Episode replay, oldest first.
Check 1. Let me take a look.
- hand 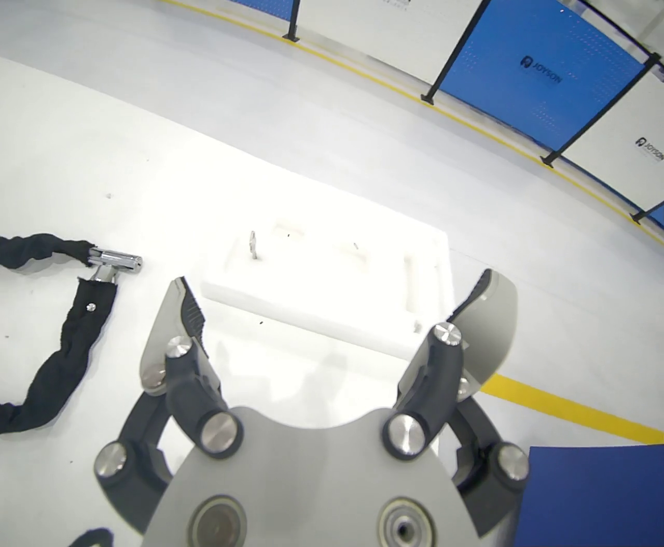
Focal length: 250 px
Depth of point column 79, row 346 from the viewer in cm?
I'd estimate 20.5 cm.
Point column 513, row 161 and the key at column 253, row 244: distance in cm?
~287.9 cm
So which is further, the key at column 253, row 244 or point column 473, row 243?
I think point column 473, row 243.
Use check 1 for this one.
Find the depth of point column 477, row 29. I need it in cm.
Roughly 182.9 cm.
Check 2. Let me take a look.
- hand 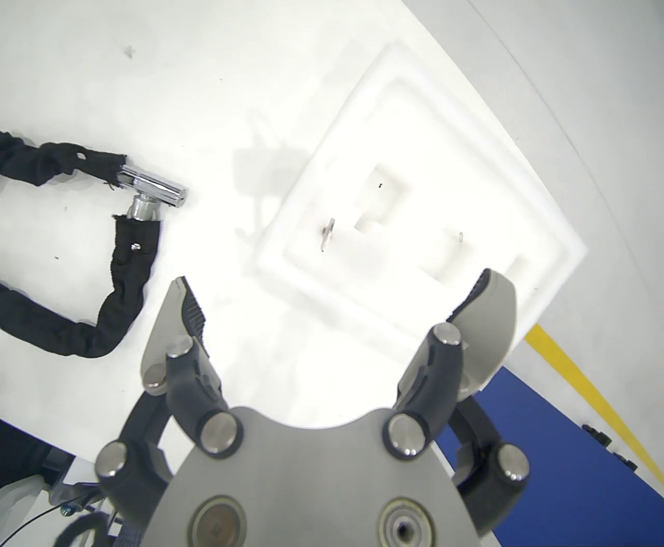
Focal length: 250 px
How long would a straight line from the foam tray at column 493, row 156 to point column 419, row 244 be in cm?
The distance is about 9.8 cm.
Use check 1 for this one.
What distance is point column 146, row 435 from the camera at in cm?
The camera is 7.2 cm from point column 146, row 435.
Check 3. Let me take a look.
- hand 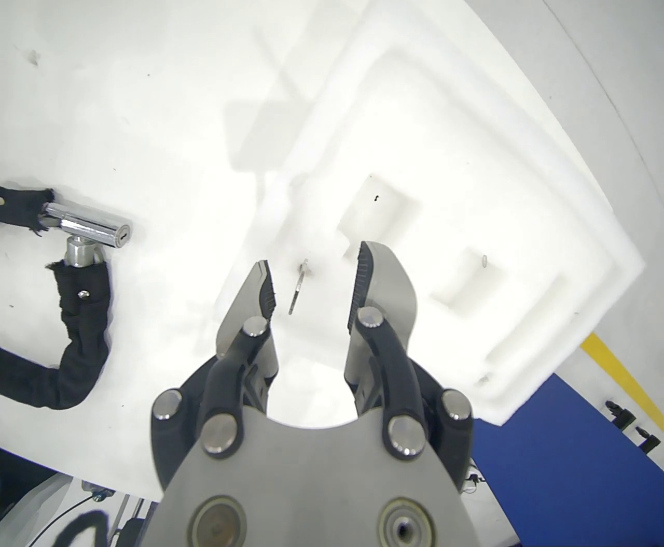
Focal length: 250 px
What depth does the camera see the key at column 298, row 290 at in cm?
I'd estimate 16.1 cm.
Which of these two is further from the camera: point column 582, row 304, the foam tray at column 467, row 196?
Point column 582, row 304 is the more distant one.
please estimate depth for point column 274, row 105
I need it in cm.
Close to 15.4 cm.
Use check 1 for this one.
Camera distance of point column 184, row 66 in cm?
164.1 cm, roughly.
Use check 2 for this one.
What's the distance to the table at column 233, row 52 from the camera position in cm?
Its depth is about 19.2 cm.
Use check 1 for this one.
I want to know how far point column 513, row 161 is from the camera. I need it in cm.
223.4 cm from the camera.
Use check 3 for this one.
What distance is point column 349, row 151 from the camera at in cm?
13.3 cm from the camera.
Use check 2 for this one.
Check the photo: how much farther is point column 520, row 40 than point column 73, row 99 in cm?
Depth difference is 61.9 cm.
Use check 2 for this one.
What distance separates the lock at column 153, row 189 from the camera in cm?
Approximately 19.5 cm.
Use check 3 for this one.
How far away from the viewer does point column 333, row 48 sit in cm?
The depth is 14.6 cm.
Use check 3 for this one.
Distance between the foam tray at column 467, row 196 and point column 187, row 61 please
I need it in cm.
Looks like 18.8 cm.
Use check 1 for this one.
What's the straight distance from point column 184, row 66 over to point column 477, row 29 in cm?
About 229.2 cm.
